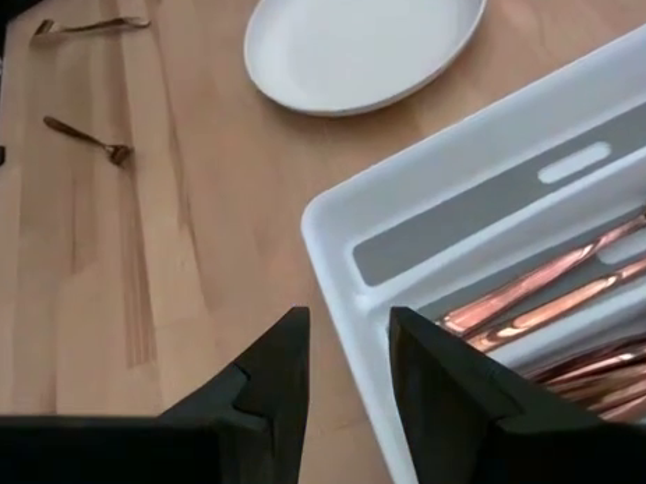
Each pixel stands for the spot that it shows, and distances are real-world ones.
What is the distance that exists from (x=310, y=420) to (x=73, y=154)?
14.25 inches

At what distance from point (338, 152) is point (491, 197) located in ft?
0.38

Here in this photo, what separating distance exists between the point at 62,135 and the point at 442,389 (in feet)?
1.67

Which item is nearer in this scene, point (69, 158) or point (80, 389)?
point (80, 389)

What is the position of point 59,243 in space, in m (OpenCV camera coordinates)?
(-0.241, 0.001, 0.401)

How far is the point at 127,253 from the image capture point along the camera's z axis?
1.206ft

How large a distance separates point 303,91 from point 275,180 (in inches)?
3.17

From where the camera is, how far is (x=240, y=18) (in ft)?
1.45

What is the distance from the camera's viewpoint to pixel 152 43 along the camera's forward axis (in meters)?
0.47

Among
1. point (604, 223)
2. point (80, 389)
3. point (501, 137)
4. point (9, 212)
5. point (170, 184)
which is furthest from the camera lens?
point (9, 212)

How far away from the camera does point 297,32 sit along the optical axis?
0.39 metres

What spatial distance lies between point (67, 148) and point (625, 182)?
477 mm

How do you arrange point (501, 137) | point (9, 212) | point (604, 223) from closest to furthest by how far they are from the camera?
1. point (604, 223)
2. point (501, 137)
3. point (9, 212)

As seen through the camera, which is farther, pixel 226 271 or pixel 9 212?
pixel 9 212

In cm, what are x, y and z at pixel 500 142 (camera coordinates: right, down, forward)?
(10.6, -6.0, 27.3)

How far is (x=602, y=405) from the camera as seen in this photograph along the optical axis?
20.7cm

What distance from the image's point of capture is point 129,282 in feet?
1.16

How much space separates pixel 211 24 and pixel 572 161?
1.192ft

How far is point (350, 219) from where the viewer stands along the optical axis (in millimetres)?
285

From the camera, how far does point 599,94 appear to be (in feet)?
0.88

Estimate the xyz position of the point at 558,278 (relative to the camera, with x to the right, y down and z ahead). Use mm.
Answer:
(127, 20, 245)

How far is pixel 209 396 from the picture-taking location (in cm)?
6.2
